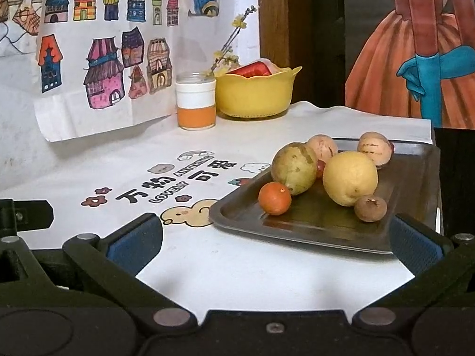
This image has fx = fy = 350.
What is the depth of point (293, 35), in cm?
102.1
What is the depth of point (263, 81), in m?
0.738
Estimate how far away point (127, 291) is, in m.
0.062
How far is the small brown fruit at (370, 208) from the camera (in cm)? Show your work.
Actual size ≈ 3.0 cm
Edges: (354, 210), (387, 207)
Size in pixels = sqrt((387 - 354)^2 + (210 - 207)^2) = 33 px
Distance from the camera = focal length * actual size / size in pixels = 350 * 3.0 / 33 = 31.8 cm
